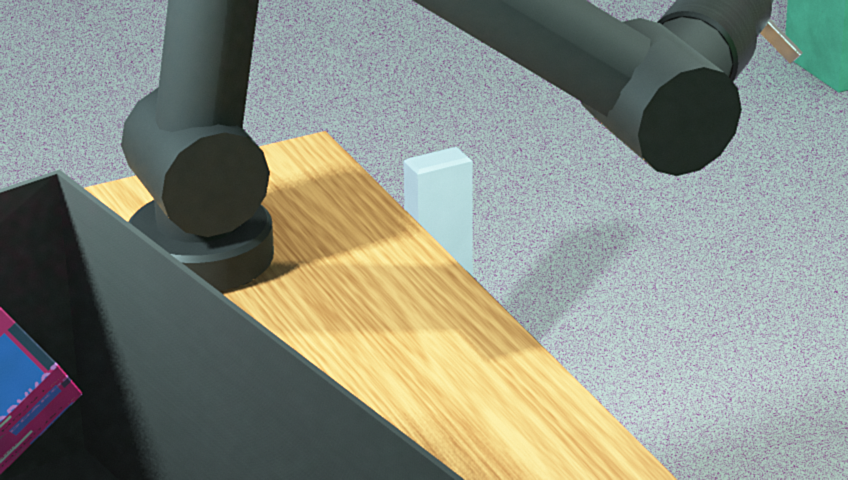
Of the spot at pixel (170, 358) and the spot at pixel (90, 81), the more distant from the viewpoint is the spot at pixel (90, 81).
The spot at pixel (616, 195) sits 3.44 m from the camera.
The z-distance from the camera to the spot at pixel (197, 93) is 1.83 m.
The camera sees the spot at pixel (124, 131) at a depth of 1.90 m.
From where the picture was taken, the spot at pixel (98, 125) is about 3.65 m away.
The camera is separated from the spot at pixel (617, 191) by 3.45 m.
